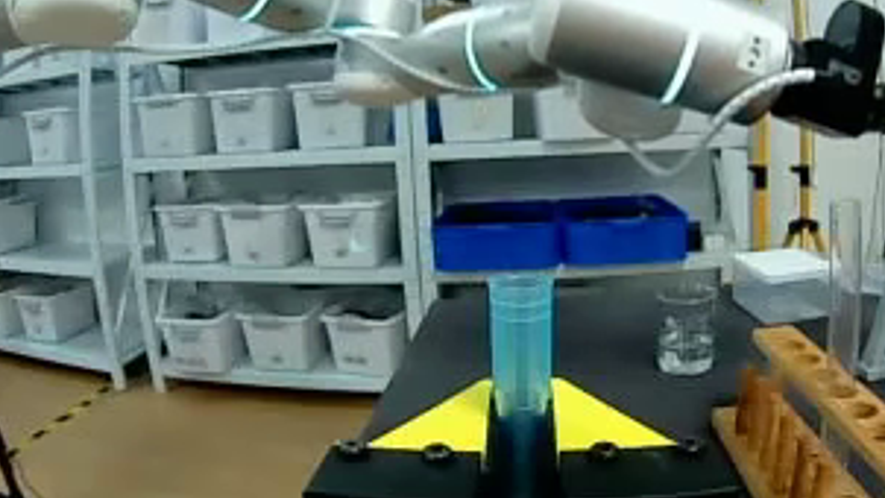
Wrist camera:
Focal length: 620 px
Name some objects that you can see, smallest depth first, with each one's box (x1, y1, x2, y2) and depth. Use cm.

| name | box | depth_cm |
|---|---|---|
| blue storage bin | [560, 196, 689, 267] | 198.8 |
| blue storage bin | [431, 202, 563, 272] | 202.3 |
| white box | [23, 105, 82, 164] | 203.6 |
| white storage bin | [296, 193, 399, 267] | 206.3 |
| white storage bin | [135, 94, 214, 158] | 207.1 |
| white storage bin | [287, 82, 387, 149] | 207.3 |
| white storage bin | [437, 91, 516, 144] | 208.1 |
| white storage bin | [220, 202, 308, 267] | 208.3 |
| white storage bin | [208, 88, 296, 155] | 210.1 |
| white storage bin | [322, 302, 407, 378] | 210.8 |
| white storage bin | [237, 296, 325, 372] | 212.4 |
| white storage bin | [152, 202, 226, 264] | 215.0 |
| white storage bin | [18, 278, 97, 343] | 217.0 |

